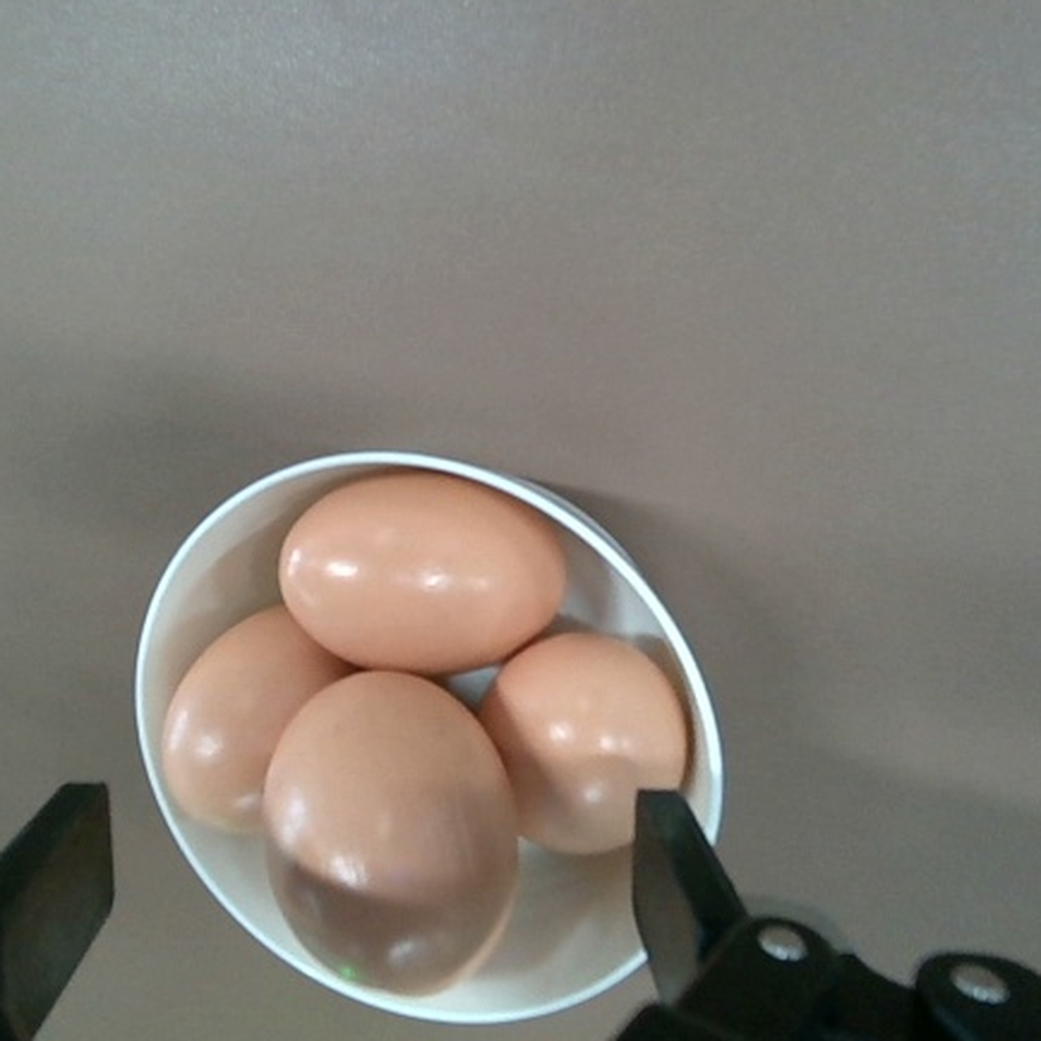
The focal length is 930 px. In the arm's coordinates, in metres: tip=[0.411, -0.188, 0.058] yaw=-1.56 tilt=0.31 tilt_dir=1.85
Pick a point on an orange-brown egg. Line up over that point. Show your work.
Orange-brown egg: pixel (418, 572)
Where the gripper would land: (381, 811)
Offset right in the image ≈ 0.000 m
Offset up in the image ≈ 0.038 m
Image right, in the arm's axes = (cos(yaw), sin(yaw)) = (cos(-1.56), sin(-1.56)) = (0.011, -1.000)
Image up, in the arm's axes = (-sin(yaw), cos(yaw)) = (1.000, 0.011)
Move = offset right · image right + offset up · image up = 0.000 · (0.011, -1.000) + 0.038 · (1.000, 0.011) = (0.038, 0.000) m
Goal = tip + move = (0.411, -0.188) + (0.038, 0.000) = (0.449, -0.188) m
Length of the move = √(0.038² + 0.000²) = 0.038 m
Lined up already (within 0.02 m)? 0.038 ≥ 0.02, so no
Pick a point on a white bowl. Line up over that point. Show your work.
White bowl: pixel (572, 943)
Where the gripper would land: (381, 811)
Offset right in the image ≈ 0.031 m
Offset up in the image ≈ -0.040 m
Image right, in the arm's axes = (cos(yaw), sin(yaw)) = (cos(-1.56), sin(-1.56)) = (0.011, -1.000)
Image up, in the arm's axes = (-sin(yaw), cos(yaw)) = (1.000, 0.011)
Move = offset right · image right + offset up · image up = 0.031 · (0.011, -1.000) + (-0.040) · (1.000, 0.011) = (-0.040, -0.031) m
Goal = tip + move = (0.411, -0.188) + (-0.040, -0.031) = (0.371, -0.219) m
Length of the move = √((-0.040)² + (-0.031)²) = 0.051 m
Lined up already (within 0.02 m)? 0.051 ≥ 0.02, so no
